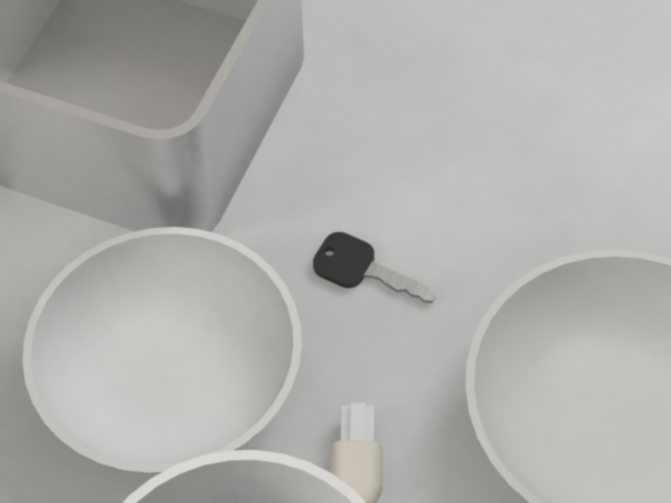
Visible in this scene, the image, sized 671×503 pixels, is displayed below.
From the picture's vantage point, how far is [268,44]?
1.857 ft

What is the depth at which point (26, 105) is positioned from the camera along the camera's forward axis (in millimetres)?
529

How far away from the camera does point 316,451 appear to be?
0.525 metres

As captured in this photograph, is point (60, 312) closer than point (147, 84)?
Yes

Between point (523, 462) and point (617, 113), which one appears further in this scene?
point (617, 113)

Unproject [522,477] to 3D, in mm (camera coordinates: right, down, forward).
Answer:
(64, 77, 501)

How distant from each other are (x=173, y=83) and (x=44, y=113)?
9.4 centimetres

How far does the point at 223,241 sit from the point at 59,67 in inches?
5.03

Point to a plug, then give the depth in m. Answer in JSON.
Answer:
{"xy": [358, 453], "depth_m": 0.510}

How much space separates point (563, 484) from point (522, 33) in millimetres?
211

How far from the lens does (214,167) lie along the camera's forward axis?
550 mm

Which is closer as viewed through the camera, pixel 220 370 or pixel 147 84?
pixel 220 370

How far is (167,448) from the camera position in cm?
51.9

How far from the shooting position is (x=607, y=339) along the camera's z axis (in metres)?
0.543

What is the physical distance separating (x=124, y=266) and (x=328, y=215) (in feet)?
0.276

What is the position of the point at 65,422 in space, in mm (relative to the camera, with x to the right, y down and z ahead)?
(-95, 60, 515)

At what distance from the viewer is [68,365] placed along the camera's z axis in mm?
535

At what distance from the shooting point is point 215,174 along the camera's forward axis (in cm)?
55.4
